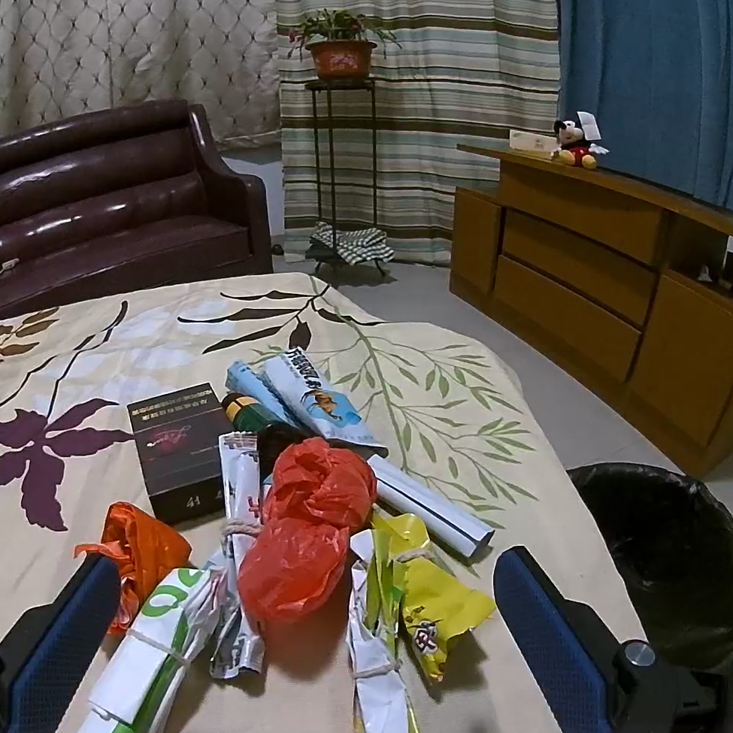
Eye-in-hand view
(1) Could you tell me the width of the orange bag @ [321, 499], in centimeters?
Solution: About 3.5cm across.
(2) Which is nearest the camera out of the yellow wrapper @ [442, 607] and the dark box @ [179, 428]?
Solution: the yellow wrapper
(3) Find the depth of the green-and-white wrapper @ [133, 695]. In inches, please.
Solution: It's 5.0in away.
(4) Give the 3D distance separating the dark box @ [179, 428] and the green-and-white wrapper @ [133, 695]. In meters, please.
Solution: About 0.152m.
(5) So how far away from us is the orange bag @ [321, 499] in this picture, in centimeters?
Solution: It's roughly 17.4cm from the lens.
